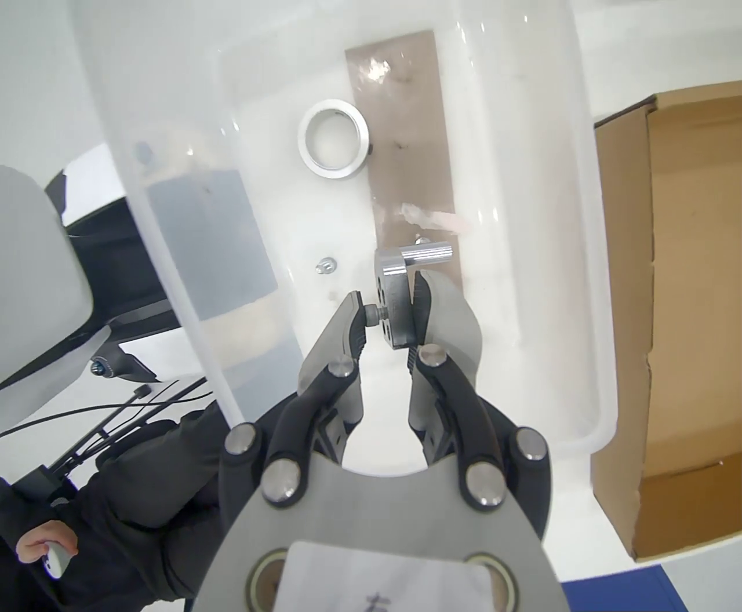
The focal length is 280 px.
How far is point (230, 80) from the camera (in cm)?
18.2
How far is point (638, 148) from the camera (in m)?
0.132
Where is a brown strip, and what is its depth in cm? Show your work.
Position in the image: (395, 82)
Opposite edges: (368, 171), (448, 157)
Span in the image = sqrt((448 - 368)^2 + (171 - 157)^2) = 81 px
Real span ≈ 5.6 cm
Depth = focal length * real span / span in the image = 280 * 5.6 / 81 = 19.4 cm
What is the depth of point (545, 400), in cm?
23.5
